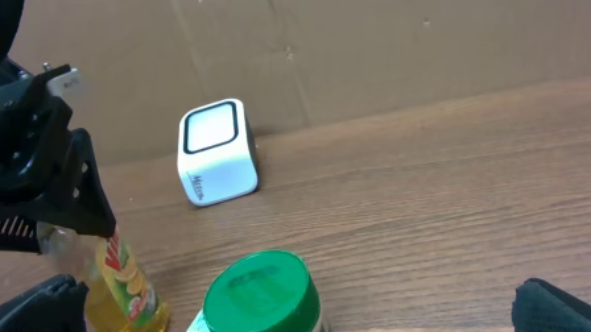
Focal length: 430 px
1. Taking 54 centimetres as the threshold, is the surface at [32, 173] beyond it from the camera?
nope
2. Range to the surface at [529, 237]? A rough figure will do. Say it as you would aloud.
thirty-three centimetres
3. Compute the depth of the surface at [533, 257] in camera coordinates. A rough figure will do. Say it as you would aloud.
thirty-two centimetres
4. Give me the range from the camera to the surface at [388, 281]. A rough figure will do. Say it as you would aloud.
thirty-four centimetres
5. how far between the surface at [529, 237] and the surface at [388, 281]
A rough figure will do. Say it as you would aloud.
twelve centimetres
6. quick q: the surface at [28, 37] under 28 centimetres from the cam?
nope
